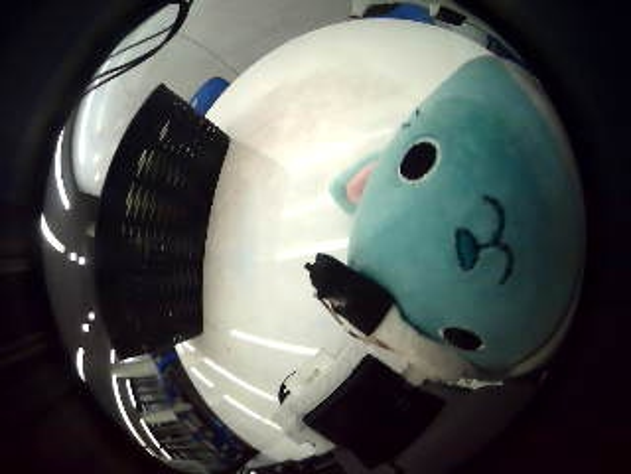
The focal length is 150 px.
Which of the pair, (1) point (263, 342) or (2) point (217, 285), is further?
(2) point (217, 285)

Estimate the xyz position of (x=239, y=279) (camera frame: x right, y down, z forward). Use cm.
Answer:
(-6.9, 4.3, 12.6)

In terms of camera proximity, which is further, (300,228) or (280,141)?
(280,141)

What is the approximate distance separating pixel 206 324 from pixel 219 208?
0.530 ft

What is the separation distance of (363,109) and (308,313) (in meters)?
0.156

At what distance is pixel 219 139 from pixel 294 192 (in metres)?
0.162

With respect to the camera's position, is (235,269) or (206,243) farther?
(206,243)

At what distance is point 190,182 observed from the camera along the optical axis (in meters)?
0.136

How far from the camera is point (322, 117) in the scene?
0.351ft

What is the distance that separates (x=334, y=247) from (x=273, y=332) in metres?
0.085

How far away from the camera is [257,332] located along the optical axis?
110 mm

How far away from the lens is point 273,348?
0.329ft

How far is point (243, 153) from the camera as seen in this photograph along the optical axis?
0.503ft

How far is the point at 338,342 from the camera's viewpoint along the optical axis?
0.080 metres

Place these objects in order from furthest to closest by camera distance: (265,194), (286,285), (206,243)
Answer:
(206,243), (265,194), (286,285)

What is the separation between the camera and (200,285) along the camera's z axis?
0.155 m

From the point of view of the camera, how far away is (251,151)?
146mm

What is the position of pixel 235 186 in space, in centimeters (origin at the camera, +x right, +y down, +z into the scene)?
(-8.7, -5.2, 14.8)

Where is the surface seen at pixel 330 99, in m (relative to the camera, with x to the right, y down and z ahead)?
(0.015, -0.123, 0.106)

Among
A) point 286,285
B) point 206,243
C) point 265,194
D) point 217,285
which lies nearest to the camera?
point 286,285

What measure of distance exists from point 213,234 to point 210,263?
1.45 inches

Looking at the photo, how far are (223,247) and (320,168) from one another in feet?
0.415

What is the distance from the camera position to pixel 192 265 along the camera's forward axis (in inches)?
5.75
